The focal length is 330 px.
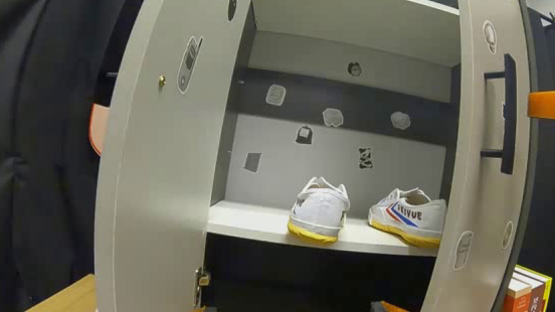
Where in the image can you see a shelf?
(244, 220)

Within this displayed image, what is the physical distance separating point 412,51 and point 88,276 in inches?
46.44

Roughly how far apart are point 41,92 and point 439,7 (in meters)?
1.063

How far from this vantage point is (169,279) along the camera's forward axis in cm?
29.6

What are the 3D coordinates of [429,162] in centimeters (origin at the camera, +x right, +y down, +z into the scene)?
(37.5, 1.7, 73.0)

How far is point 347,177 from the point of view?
73.6cm

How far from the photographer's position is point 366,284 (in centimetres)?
73.9

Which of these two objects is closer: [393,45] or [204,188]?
[204,188]

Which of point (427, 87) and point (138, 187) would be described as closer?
point (138, 187)

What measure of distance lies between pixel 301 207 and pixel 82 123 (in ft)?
2.566

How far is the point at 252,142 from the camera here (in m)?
0.742

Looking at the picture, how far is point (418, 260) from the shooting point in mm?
721

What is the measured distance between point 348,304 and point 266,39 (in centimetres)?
71.8

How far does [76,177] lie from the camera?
0.860 metres

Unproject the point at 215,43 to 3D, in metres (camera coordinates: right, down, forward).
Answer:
(-0.069, -0.140, 0.330)

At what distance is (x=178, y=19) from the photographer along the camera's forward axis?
0.704 feet

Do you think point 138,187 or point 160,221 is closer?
point 138,187

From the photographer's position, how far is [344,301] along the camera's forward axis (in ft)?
2.129
